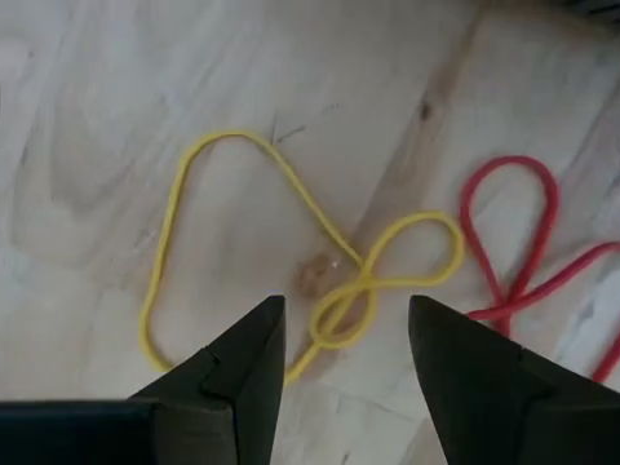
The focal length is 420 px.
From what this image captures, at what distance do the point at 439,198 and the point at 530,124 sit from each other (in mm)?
31

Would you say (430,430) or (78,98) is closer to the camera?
(78,98)

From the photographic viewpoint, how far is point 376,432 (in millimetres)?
134

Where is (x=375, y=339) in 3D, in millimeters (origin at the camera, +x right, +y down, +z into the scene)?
(20, 32, 127)

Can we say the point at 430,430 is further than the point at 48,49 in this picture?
Yes

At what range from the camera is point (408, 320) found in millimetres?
118

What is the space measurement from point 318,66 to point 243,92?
2.1 cm

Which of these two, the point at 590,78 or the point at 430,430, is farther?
the point at 430,430

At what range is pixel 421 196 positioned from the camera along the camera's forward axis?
11.9 centimetres

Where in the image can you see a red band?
(537, 239)

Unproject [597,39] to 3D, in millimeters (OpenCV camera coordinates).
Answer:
(76, -51, 110)

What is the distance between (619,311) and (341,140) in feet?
0.33

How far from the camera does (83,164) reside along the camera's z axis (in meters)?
0.12

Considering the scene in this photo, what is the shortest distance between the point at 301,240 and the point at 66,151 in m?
0.07

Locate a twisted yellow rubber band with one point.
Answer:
(278, 258)

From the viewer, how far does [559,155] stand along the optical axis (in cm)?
11.7

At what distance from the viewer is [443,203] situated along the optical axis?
0.393ft

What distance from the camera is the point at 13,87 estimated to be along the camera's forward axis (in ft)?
0.37

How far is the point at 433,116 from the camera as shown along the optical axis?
0.376ft
